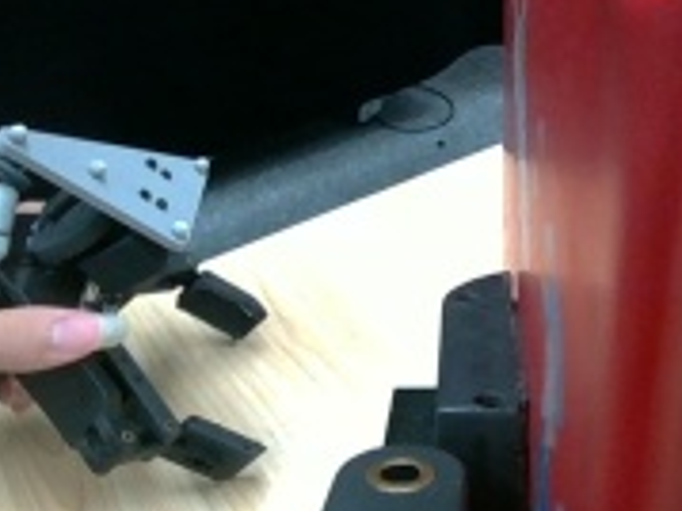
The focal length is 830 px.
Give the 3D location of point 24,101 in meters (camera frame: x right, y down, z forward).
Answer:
(-0.486, -0.241, 1.414)

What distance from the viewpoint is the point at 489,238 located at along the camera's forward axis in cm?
49.1

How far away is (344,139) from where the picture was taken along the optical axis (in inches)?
73.33

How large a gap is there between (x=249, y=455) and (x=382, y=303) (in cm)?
12.6

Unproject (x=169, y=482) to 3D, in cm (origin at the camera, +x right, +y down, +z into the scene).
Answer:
(-7.5, 10.2, 38.5)

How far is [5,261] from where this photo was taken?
0.355 meters

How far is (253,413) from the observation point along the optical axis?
40.9 centimetres

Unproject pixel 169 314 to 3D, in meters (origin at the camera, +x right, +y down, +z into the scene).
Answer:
(-0.092, 0.033, 0.482)

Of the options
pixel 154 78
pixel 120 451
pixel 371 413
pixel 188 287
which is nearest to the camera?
pixel 120 451

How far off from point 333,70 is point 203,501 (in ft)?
4.606

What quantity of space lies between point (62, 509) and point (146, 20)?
1.184m

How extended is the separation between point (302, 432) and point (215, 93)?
1.269 metres

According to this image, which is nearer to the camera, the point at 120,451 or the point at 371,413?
the point at 120,451

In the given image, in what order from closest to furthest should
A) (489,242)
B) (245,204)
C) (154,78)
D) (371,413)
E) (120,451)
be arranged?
(120,451) < (371,413) < (489,242) < (154,78) < (245,204)

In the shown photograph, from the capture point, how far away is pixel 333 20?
162.1 cm

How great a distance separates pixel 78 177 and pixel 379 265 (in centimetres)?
19.3

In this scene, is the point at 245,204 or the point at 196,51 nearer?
the point at 196,51

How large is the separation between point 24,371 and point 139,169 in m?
0.092

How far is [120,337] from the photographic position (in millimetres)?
366

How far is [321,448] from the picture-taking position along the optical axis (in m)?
0.386

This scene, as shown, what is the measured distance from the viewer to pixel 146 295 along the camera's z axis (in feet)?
1.631

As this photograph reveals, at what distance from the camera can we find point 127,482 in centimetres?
38.9

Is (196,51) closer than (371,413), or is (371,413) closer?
(371,413)
